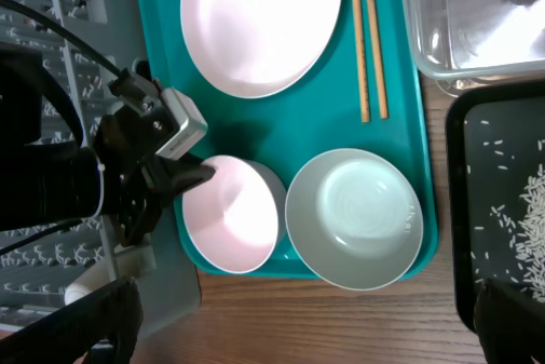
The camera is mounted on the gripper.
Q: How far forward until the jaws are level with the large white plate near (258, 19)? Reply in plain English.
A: 31.5 cm in the pointing direction.
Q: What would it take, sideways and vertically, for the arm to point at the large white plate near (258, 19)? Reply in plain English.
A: Correction is 5.2 cm left and 6.1 cm up.
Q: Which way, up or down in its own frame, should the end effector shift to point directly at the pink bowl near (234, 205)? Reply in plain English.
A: The gripper should go down.
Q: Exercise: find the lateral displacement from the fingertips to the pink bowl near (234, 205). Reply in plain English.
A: It's 8.2 cm left.
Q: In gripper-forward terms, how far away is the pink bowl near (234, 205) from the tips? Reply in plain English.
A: I'd say 26.5 cm.
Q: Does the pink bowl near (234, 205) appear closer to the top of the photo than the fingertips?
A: Yes.
